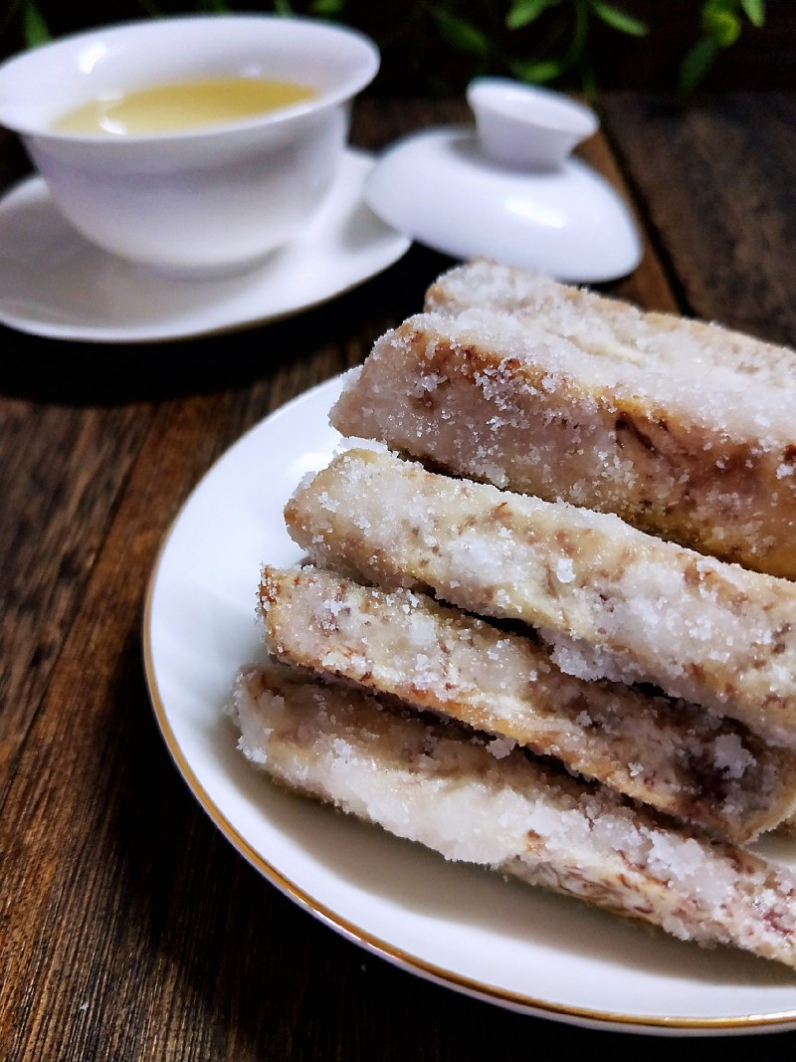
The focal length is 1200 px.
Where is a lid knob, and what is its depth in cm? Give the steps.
Pixel: (527, 123)
Opposite edges: (467, 101), (585, 138)
Size in pixels = √((585 - 467)² + (138 - 101)²) = 124 px
Real size ≈ 3.5 cm
Depth = focal length · real size / size in pixels = 1200 · 3.5 / 124 = 33.9 cm
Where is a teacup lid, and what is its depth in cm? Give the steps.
Pixel: (508, 188)
Opposite edges: (385, 152), (634, 224)
Size in pixels = √((634 - 385)² + (224 - 152)²) = 259 px
Real size ≈ 7.3 cm
Depth = focal length · real size / size in pixels = 1200 · 7.3 / 259 = 33.8 cm
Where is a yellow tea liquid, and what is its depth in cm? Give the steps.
Pixel: (181, 107)
Opposite edges: (52, 124), (313, 91)
Size in pixels = √((313 - 52)² + (124 - 91)²) = 263 px
Real size ≈ 7.5 cm
Depth = focal length · real size / size in pixels = 1200 · 7.5 / 263 = 34.2 cm
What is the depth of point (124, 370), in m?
0.319
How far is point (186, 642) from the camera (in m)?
0.233
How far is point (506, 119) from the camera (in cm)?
33.9
